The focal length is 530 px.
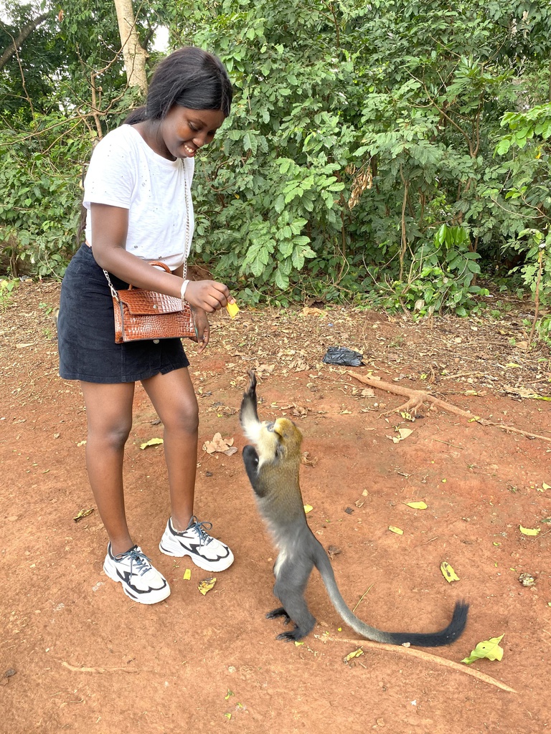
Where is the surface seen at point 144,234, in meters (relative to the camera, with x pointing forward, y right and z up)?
(2.02, -0.50, 0.51)

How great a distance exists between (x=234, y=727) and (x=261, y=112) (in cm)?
541

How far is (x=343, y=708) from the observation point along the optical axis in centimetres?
197

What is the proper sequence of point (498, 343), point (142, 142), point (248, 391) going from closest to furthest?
point (142, 142), point (248, 391), point (498, 343)

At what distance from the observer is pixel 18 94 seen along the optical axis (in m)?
11.8

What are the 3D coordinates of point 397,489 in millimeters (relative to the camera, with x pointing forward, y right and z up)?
(3254, 758, -758)

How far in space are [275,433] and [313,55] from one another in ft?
16.4

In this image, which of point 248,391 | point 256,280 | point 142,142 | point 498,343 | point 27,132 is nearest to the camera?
point 142,142

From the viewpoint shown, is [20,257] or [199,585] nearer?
[199,585]

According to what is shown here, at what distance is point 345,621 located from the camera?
2.23 metres

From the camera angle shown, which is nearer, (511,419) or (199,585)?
(199,585)

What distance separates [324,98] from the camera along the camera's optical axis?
6.05m

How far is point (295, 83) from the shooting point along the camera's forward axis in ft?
17.9

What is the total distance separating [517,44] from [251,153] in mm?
3481

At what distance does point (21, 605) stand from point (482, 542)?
2.33 metres

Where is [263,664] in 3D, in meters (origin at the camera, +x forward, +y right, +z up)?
(2.15, -0.05, -1.22)

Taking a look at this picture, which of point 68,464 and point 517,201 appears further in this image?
point 517,201

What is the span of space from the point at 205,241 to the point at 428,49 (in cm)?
336

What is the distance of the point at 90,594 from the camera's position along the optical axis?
2480mm

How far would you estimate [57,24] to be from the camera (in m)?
12.8

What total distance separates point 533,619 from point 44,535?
2508 millimetres

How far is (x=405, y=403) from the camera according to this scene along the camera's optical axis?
4164 millimetres

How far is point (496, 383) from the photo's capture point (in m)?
4.53
